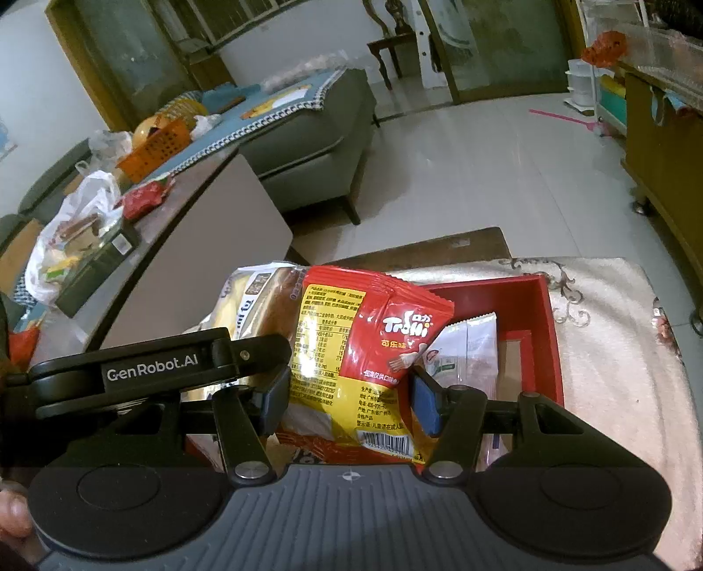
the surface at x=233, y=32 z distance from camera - 214.4 centimeters
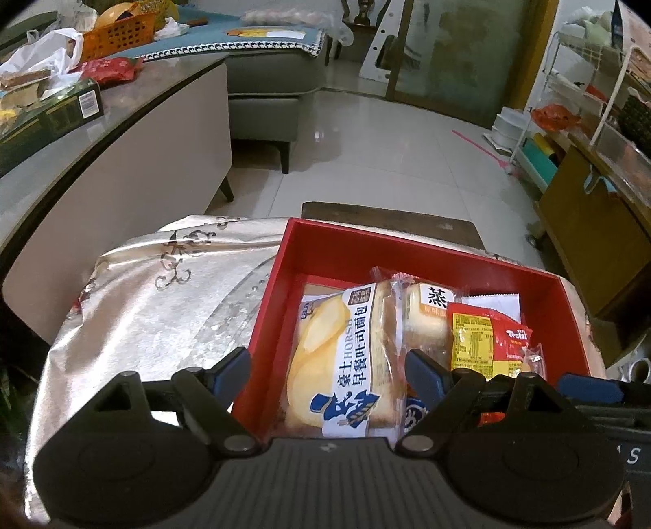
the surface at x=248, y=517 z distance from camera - 3.8 centimeters
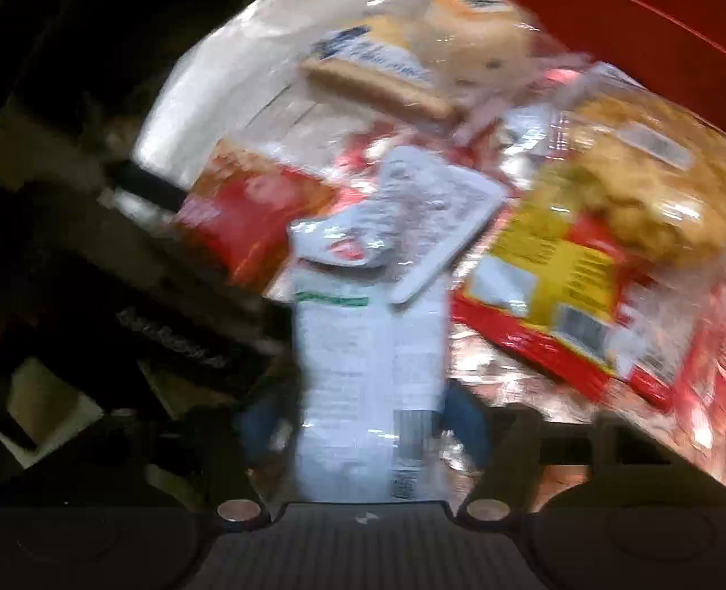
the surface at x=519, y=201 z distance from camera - 19.5 centimeters
